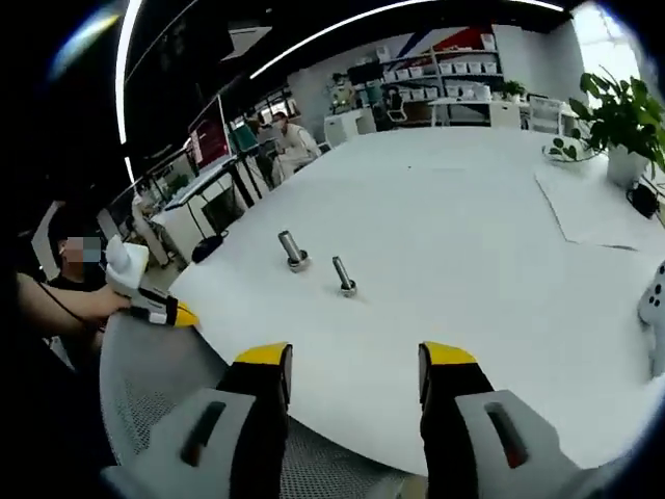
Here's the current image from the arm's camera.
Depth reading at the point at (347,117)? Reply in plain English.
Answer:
About 124.9 inches.
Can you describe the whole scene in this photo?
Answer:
A gripper with yellow-tipped jaws is in front of a large white table in an office or workshop, with two metal bolts lying on the table. A leafy plant in a white pot is on the right, and people are on the left. Shelves with white bins stand against the back wall.
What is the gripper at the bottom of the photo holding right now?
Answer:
Nothing; its jaws are open and empty.
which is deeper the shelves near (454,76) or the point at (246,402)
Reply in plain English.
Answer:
The shelves near (454,76) are the more distant one.
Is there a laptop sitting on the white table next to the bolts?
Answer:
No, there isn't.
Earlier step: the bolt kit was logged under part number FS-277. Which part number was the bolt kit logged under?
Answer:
FS-277
